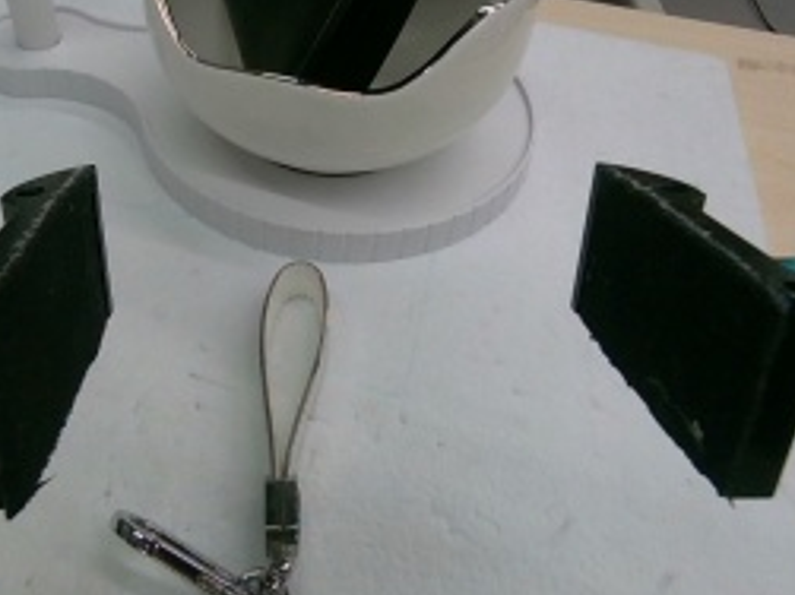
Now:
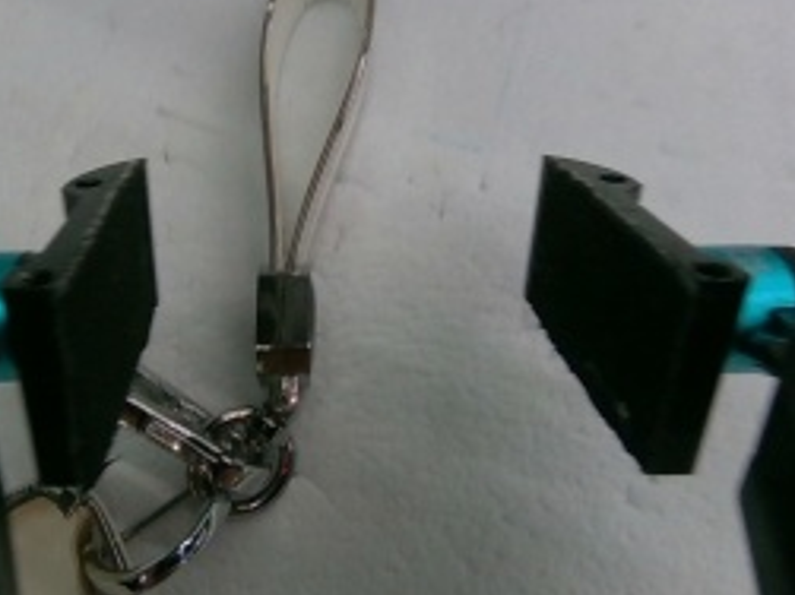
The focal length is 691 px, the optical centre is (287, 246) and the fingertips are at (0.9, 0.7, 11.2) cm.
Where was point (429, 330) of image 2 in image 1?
[372, 517]
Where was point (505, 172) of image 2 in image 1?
[416, 410]
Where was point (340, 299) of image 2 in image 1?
[315, 498]
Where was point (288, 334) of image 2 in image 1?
[284, 519]
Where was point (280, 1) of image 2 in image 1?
[272, 298]
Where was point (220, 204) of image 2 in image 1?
[235, 436]
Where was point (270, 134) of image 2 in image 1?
[267, 384]
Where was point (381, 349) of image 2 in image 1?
[342, 531]
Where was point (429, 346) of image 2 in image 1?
[372, 527]
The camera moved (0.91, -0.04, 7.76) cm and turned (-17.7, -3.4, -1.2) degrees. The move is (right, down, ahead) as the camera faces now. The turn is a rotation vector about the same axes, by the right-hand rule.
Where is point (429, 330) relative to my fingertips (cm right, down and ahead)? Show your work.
Match in image 1: (372, 517)
Lens distortion: small
With the camera's turn undone = (372, 517) rotated by (17.7, 3.4, 1.2) degrees = (404, 294)
Shift in y = 294 - 330 = -36 px
Pixels from centre = 294 - 246 = 48 px
Depth = (focal length * move down - pixels from centre * move ahead) / shift = (691 * (-0.04) - 48 * 7.76) / (-36) = (-27.64 - 372.48) / (-36) = -400.12 / (-36) = 11.1 cm
Right of the camera = (x - centre x) * depth / focal length = (429 - 287) * 11.1 / 691 = 2.3 cm
Down from the camera = (y - centre y) * depth / focal length = (330 - 246) * 11.1 / 691 = 1.3 cm
Offset = (right, down, depth) - fingertips = (2.3, 1.3, 11.1) - (0.9, 0.7, 11.2) = (1.4, 0.6, -0.1) cm
If I closed now, would that point be between the fingertips? yes
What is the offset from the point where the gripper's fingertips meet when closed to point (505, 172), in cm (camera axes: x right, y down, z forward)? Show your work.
Match in image 1: (416, 410)
Lens distortion: small
With the camera's turn undone = (416, 410) rotated by (17.7, 3.4, 1.2) degrees = (454, 197)
Shift in x = 454 - 505 = -51 px
Pixels from centre = 454 - 287 = 167 px
Depth = (focal length * move right - pixels from centre * move ahead) / shift = (691 * 0.91 - 167 * 7.76) / (-51) = (628.81 - 1295.92) / (-51) = -667.11 / (-51) = 13.1 cm
Right of the camera = (x - centre x) * depth / focal length = (505 - 287) * 13.1 / 691 = 4.1 cm
Down from the camera = (y - centre y) * depth / focal length = (172 - 246) * 13.1 / 691 = -1.4 cm
Offset = (right, down, depth) - fingertips = (4.1, -1.4, 13.1) - (0.9, 0.7, 11.2) = (3.2, -2.1, 1.9) cm
If I closed now, would that point be between the fingertips? no
